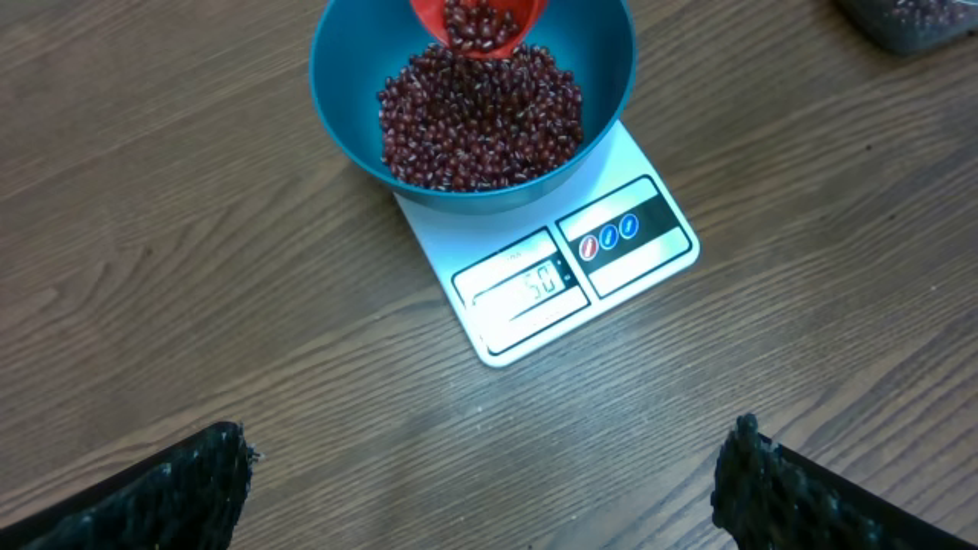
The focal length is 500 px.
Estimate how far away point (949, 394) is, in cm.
28.3
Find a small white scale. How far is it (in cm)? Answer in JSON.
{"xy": [538, 265], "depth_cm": 30.4}
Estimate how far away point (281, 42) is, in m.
0.392
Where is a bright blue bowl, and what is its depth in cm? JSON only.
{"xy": [372, 32], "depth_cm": 29.3}
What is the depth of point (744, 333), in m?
0.301
